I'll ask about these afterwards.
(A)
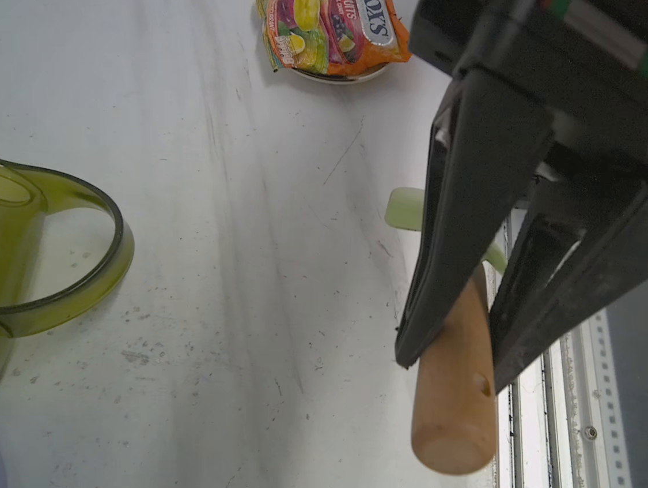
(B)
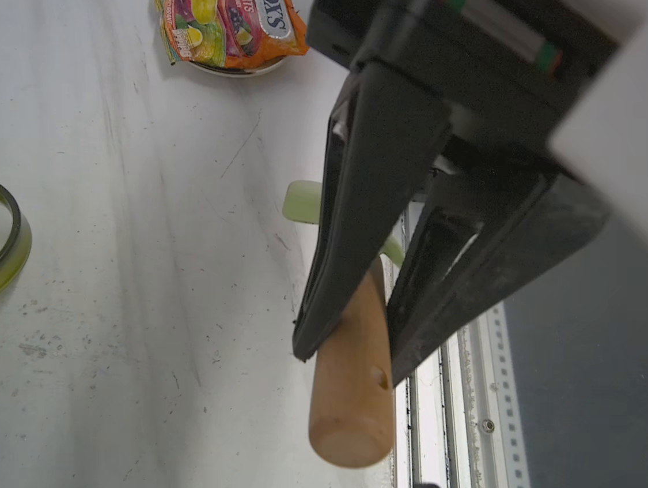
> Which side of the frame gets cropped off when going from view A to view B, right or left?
Left
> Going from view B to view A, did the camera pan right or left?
Left
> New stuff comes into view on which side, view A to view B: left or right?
Right
